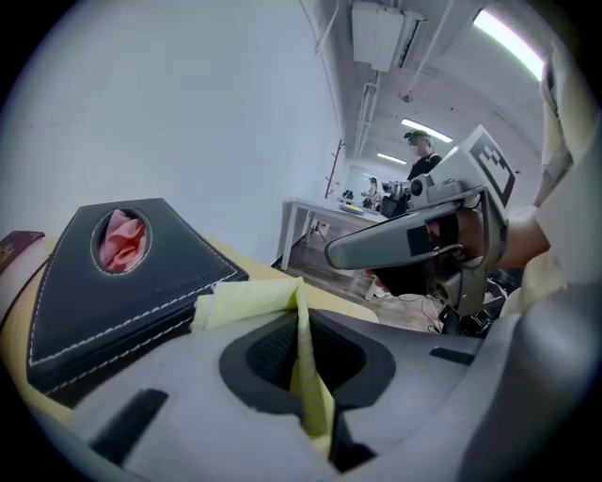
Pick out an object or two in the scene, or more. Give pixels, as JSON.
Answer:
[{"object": "cloth", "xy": [253, 300]}, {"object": "box", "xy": [121, 273]}]

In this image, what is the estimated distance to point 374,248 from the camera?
0.081m

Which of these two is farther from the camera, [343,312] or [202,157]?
[202,157]

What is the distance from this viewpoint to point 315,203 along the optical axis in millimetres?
1181

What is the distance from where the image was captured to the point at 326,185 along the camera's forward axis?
8.162 ft

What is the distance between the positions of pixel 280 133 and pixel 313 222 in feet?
5.666

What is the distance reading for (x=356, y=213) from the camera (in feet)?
3.619

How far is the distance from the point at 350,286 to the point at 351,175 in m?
3.655

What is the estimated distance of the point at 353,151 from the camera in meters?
3.662

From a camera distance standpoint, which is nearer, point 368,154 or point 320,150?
point 320,150

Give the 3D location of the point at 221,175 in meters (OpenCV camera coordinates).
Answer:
(-0.325, -0.270, 0.512)

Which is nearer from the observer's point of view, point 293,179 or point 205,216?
point 205,216

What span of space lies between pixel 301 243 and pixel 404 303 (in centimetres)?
168.0

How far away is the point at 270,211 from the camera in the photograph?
1.016 meters

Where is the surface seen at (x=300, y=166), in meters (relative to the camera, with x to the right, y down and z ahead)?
(0.000, -0.686, 1.212)

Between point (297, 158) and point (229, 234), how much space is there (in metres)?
0.860

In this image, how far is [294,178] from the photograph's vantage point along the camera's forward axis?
119.9cm

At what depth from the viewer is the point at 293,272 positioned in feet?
5.071
